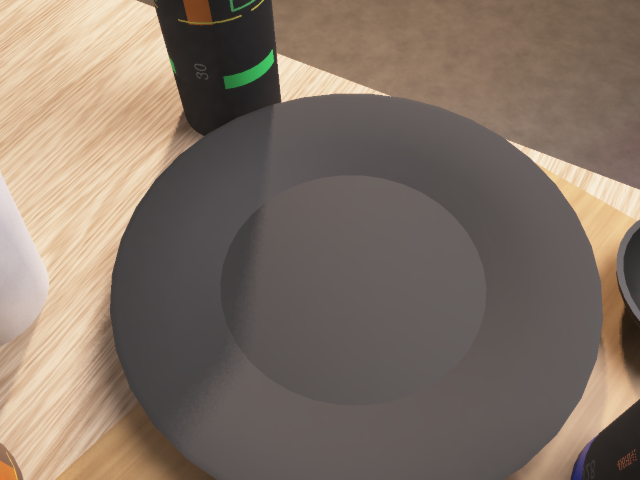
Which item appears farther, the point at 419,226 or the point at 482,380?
the point at 419,226

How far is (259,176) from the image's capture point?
1.092 feet

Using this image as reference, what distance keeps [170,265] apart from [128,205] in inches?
2.40

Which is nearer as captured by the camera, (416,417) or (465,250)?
(416,417)

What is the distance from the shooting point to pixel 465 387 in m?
0.265

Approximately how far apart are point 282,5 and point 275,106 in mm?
1616

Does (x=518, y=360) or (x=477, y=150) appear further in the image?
(x=477, y=150)

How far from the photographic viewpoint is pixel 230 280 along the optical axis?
302 millimetres

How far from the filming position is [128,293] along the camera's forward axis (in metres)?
0.283

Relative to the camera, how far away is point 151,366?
264 mm

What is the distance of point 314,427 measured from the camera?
256mm

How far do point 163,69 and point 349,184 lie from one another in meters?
0.158

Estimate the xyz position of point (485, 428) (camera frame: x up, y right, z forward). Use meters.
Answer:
(-0.076, 0.067, 0.249)

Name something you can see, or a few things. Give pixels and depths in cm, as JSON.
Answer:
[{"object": "plate", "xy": [356, 297], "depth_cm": 29.5}]

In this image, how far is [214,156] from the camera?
1.088 ft

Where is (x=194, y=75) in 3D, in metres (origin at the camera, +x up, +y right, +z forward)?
(0.087, -0.067, 0.326)

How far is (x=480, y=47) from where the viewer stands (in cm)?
170.9

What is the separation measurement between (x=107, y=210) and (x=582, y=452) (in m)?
0.261
